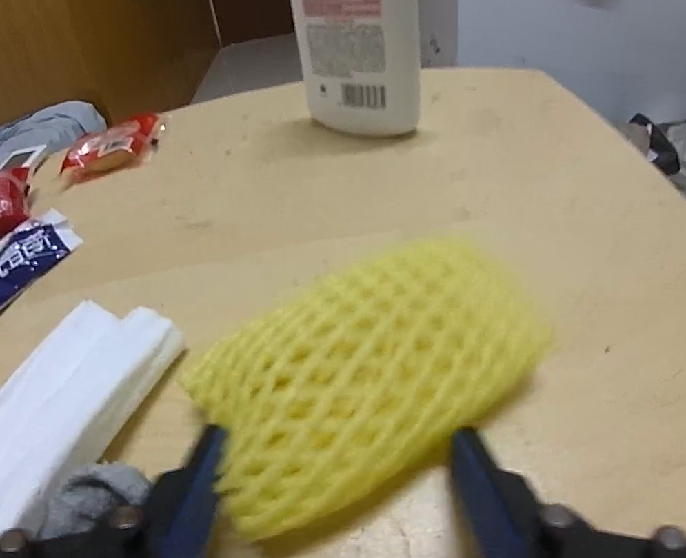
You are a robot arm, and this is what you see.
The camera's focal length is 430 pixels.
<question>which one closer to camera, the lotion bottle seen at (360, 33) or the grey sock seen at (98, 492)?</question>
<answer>grey sock</answer>
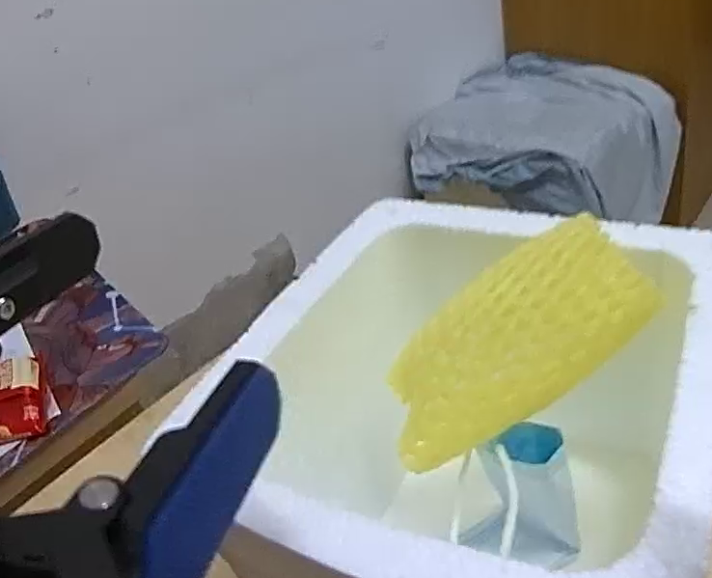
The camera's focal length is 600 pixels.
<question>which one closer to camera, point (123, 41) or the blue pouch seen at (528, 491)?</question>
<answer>blue pouch seen at (528, 491)</answer>
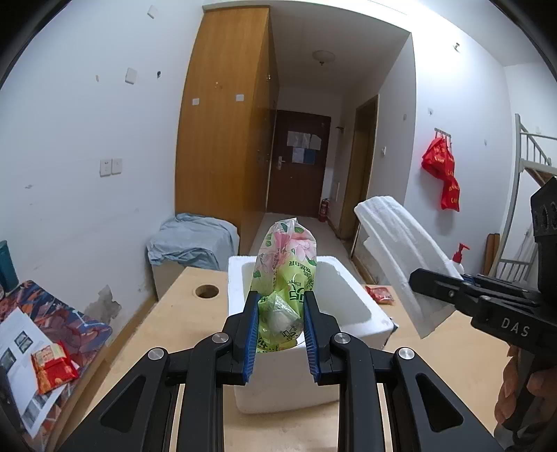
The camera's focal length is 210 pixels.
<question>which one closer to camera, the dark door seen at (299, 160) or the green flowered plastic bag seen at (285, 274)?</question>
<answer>green flowered plastic bag</answer>
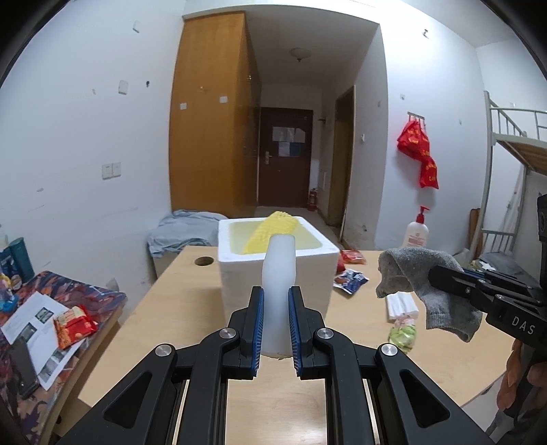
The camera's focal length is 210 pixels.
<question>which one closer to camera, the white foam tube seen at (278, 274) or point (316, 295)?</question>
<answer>white foam tube seen at (278, 274)</answer>
